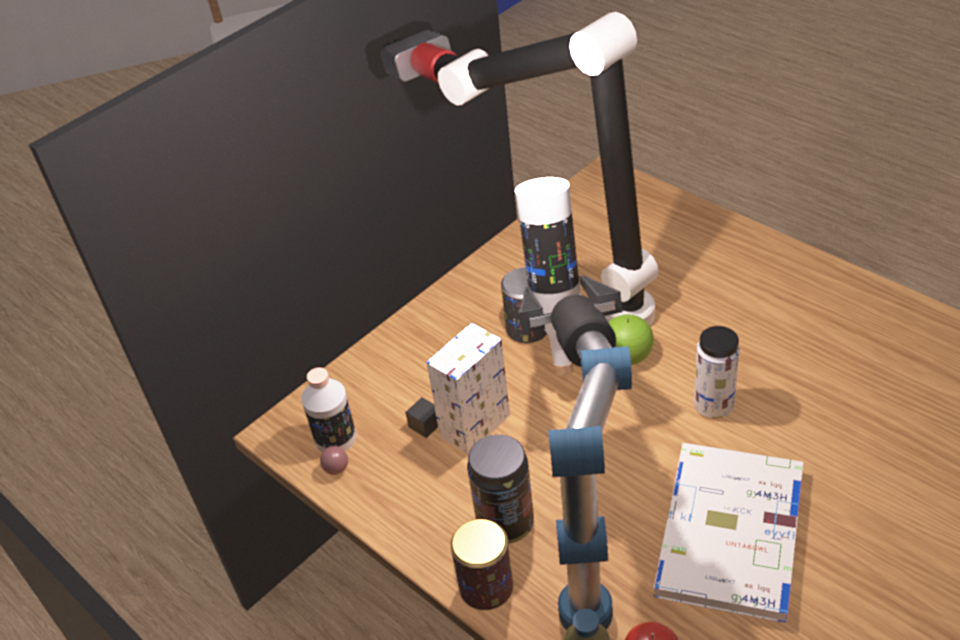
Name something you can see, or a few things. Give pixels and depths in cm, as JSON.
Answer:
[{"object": "cube", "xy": [422, 417], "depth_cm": 165.8}, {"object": "bottle", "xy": [328, 411], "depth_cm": 160.6}]

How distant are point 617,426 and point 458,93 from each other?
567 millimetres

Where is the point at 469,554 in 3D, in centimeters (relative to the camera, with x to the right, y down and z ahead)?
(-1.3, 29.8, 138.9)

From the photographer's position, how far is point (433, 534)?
154.9cm

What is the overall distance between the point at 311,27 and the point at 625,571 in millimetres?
1015

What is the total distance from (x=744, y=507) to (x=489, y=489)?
1.184 ft

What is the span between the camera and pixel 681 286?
6.121 feet

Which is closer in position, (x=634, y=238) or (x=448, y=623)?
(x=634, y=238)

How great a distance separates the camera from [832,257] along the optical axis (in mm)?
1881

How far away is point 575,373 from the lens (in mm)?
1745

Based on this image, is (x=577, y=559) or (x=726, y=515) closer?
(x=577, y=559)

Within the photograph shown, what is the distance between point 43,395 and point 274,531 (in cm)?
97.7

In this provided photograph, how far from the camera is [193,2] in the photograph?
4073mm

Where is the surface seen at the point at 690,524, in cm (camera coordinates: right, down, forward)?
(28.8, 28.0, 149.3)

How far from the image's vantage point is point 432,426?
1675 mm

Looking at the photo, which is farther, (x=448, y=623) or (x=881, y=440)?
(x=448, y=623)

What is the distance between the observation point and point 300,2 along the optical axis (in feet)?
5.850

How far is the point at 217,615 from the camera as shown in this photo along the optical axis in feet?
7.857
